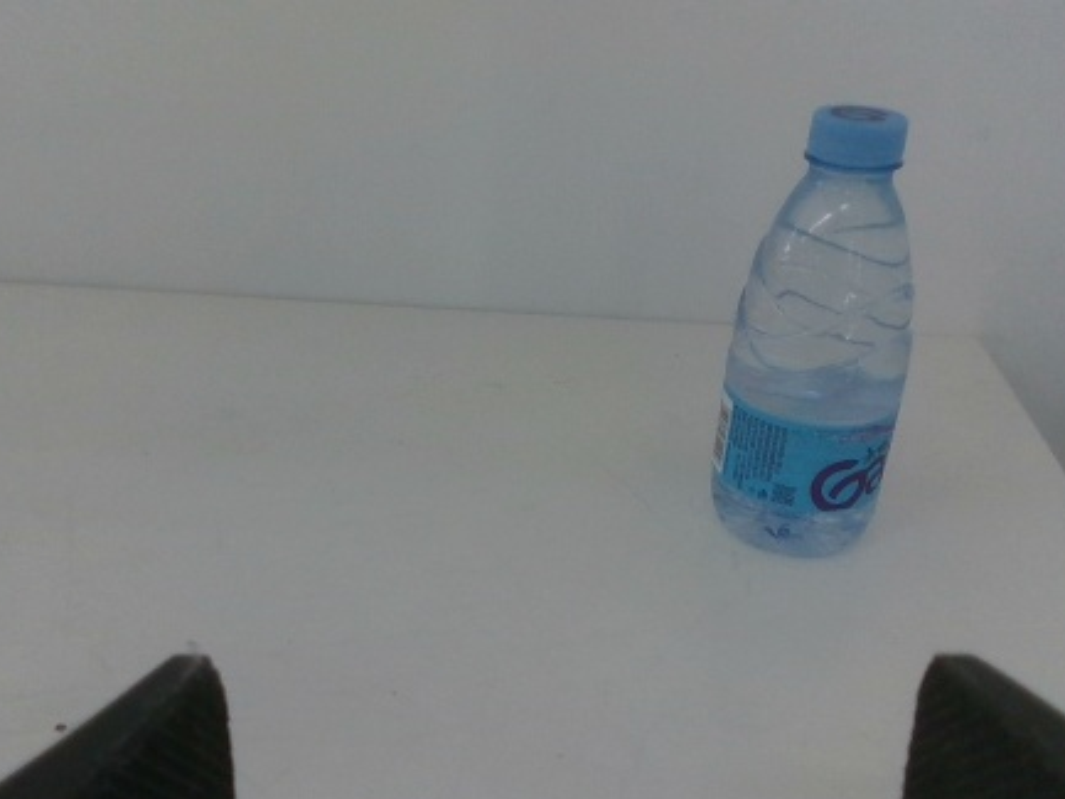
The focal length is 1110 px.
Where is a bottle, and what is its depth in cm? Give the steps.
Location: (820, 345)
Edges: (779, 549), (867, 108)
Apparent span = √((867 − 779)² + (549 − 108)²) = 450 px
Physical span ≈ 16.4 cm
Distance = focal length × physical span ÷ apparent span = 1110 × 16.4 ÷ 450 = 40.5 cm
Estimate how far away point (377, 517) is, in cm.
44.9
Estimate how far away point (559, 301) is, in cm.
63.8
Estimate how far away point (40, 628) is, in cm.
38.2
